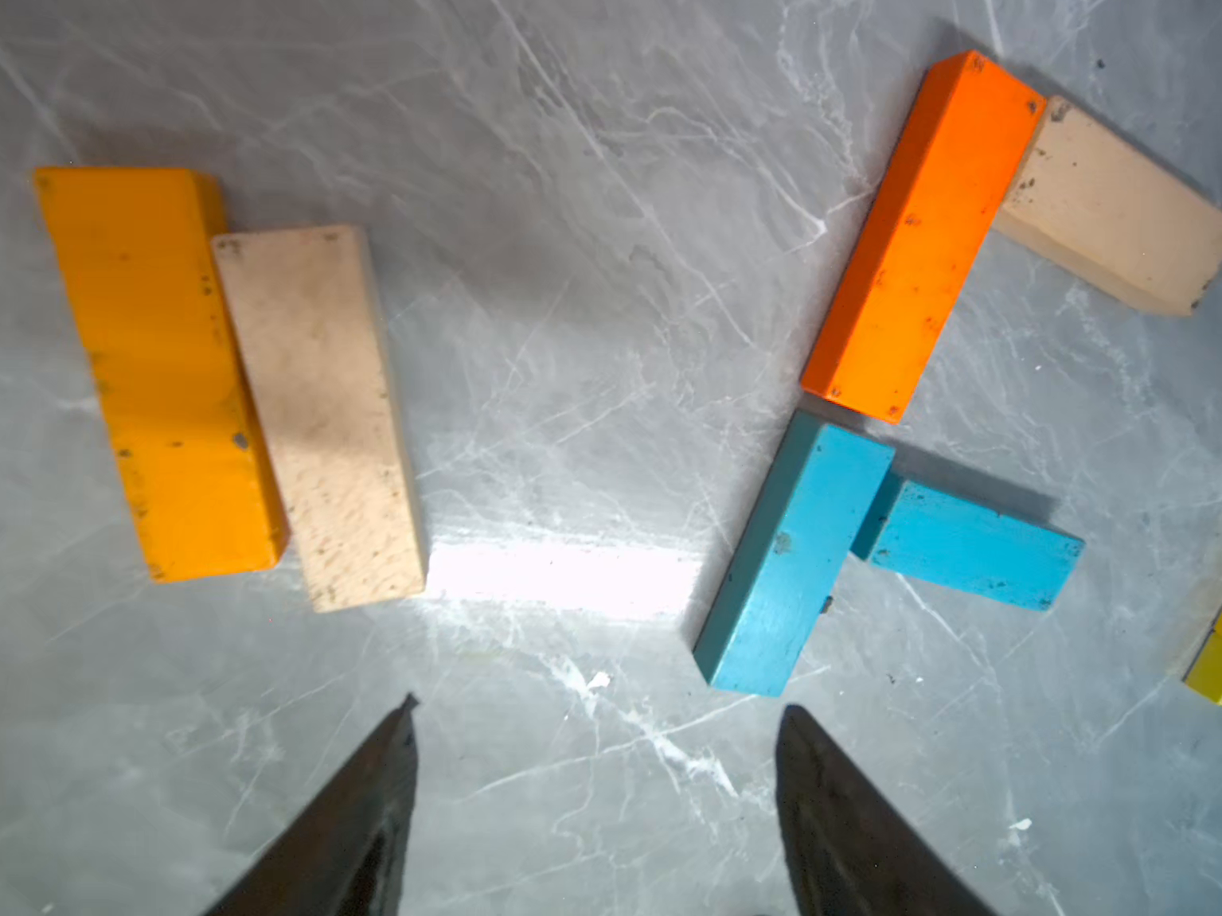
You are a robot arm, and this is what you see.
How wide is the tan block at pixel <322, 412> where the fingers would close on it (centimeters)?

3.1 cm

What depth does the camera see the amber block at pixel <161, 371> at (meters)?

0.118 m

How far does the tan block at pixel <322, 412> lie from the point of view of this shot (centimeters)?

12.8 cm

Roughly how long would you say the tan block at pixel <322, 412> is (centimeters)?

8.8 cm

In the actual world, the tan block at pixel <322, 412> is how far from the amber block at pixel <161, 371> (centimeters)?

3.3 cm

